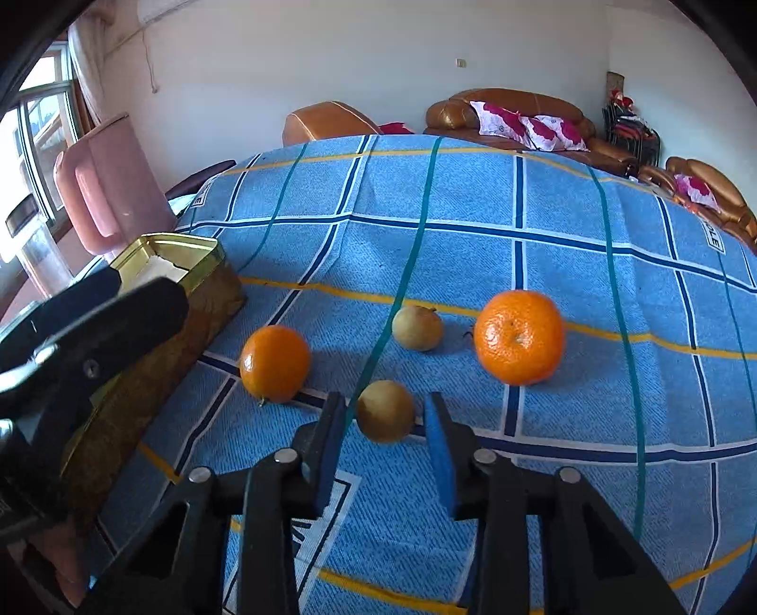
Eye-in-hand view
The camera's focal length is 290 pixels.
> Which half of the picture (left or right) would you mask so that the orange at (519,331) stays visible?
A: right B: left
B
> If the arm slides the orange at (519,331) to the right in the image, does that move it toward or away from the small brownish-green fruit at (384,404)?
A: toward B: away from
B
